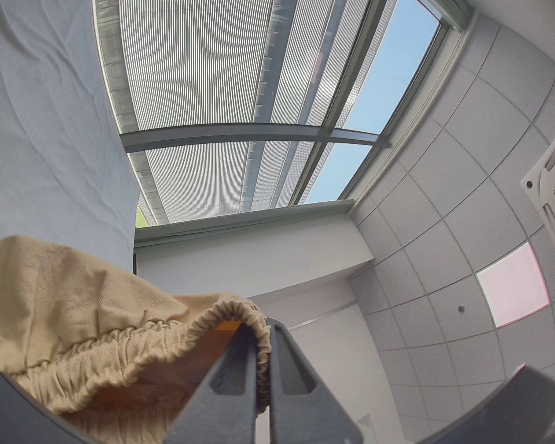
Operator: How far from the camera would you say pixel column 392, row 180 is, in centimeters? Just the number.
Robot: 204.5
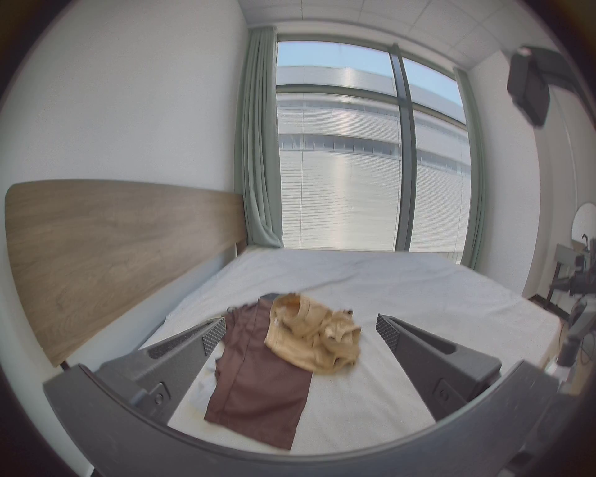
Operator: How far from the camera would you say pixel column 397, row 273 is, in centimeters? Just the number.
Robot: 94.0
